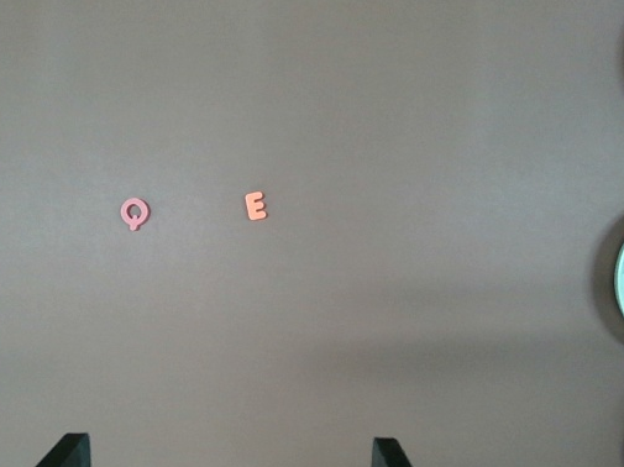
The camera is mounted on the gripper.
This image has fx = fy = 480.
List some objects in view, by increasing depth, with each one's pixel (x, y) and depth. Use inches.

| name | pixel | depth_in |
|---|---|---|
| orange letter E | [255, 205] | 22.7 |
| pink letter Q | [135, 222] | 22.8 |

